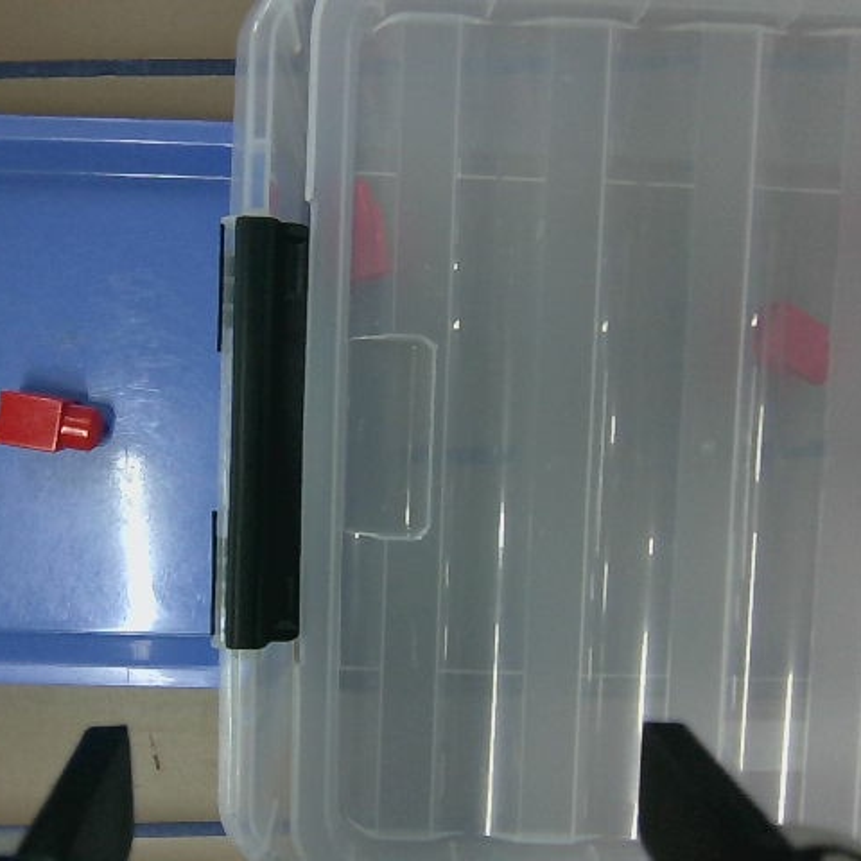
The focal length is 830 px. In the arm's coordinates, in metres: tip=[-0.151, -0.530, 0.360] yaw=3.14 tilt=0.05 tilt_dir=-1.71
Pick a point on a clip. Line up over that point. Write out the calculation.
Clip: at (266, 431)
Where the gripper would land: (352, 543)
Error right in the picture: about -0.036 m
Error up in the picture: about 0.049 m
Picture right, in the arm's axes = (cos(yaw), sin(yaw)) = (cos(3.14), sin(3.14)) = (-1.000, 0.002)
Picture up, in the arm's axes = (-sin(yaw), cos(yaw)) = (-0.002, -1.000)
Move = error right * picture right + error up * picture up = -0.036 * (-1.000, 0.002) + 0.049 * (-0.002, -1.000) = (0.036, -0.049) m
Target = tip + move = (-0.151, -0.530) + (0.036, -0.049) = (-0.115, -0.579) m
Length of the move = sqrt(0.036^2 + (-0.049)^2) = 0.061 m
Lined up to begin with (within 0.02 m)? 0.061 >= 0.02, so no
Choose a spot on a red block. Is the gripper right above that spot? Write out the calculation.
Red block: at (43, 422)
Where the gripper would land: (352, 543)
Error right in the picture: about -0.176 m
Error up in the picture: about 0.048 m
Picture right, in the arm's axes = (cos(yaw), sin(yaw)) = (cos(3.14), sin(3.14)) = (-1.000, 0.002)
Picture up, in the arm's axes = (-sin(yaw), cos(yaw)) = (-0.002, -1.000)
Move = error right * picture right + error up * picture up = -0.176 * (-1.000, 0.002) + 0.048 * (-0.002, -1.000) = (0.176, -0.048) m
Target = tip + move = (-0.151, -0.530) + (0.176, -0.048) = (0.025, -0.578) m
Length of the move = sqrt(0.176^2 + (-0.048)^2) = 0.182 m
Lined up (within 0.02 m)? 0.182 >= 0.02, so no
